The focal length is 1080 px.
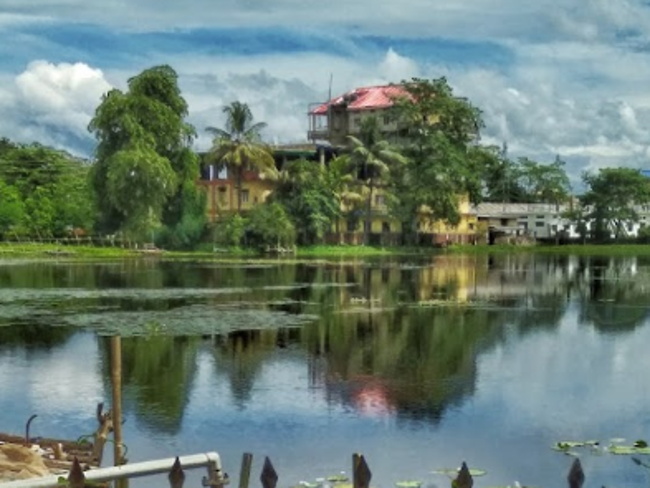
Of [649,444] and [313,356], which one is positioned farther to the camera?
[313,356]

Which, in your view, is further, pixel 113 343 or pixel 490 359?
pixel 490 359

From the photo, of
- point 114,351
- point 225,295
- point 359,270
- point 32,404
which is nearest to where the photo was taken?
point 114,351

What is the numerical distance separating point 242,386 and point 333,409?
104 inches

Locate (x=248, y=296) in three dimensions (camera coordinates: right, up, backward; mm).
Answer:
(-2630, -1830, -37525)

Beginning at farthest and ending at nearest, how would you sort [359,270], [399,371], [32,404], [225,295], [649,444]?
1. [359,270]
2. [225,295]
3. [399,371]
4. [32,404]
5. [649,444]

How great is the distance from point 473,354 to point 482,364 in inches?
56.6

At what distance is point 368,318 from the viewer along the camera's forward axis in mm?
30369

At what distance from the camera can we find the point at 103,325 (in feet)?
93.8

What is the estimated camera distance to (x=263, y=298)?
1449 inches

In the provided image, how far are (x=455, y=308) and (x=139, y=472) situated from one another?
25101 mm

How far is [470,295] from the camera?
3886cm

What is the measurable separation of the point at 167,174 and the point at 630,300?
3510 cm

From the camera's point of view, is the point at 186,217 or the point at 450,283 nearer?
the point at 450,283

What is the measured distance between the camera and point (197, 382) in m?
19.5

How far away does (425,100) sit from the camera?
7694 cm

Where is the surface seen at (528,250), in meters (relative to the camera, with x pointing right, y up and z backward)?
(14.82, -0.48, -79.00)

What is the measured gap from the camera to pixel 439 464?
1344 cm

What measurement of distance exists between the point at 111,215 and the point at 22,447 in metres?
57.5

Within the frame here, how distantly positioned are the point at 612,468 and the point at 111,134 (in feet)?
187

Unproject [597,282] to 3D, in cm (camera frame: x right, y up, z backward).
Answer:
(1172, -163, -4658)

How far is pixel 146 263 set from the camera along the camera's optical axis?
2369 inches

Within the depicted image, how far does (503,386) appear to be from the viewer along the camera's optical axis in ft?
63.9
